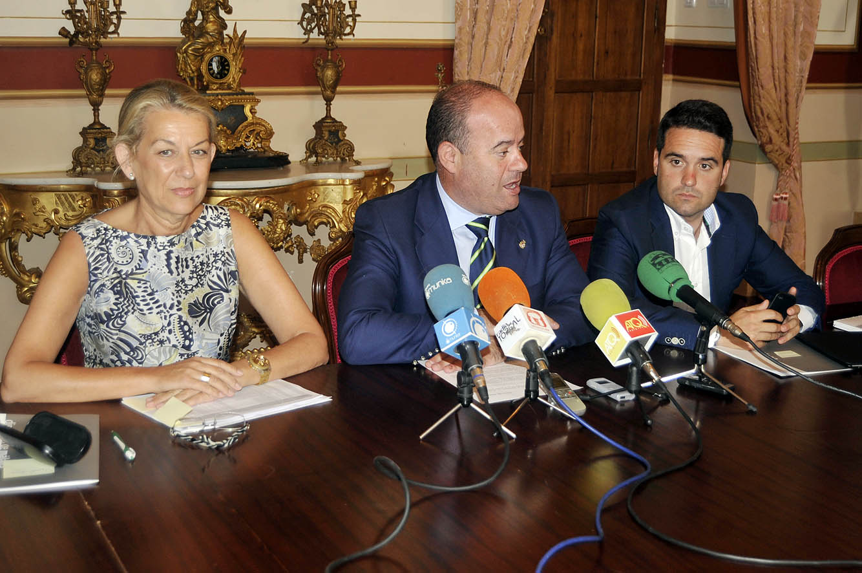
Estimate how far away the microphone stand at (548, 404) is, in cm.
160.2
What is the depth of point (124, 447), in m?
1.51
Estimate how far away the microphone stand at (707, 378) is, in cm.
188.2
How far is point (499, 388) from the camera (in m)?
1.47
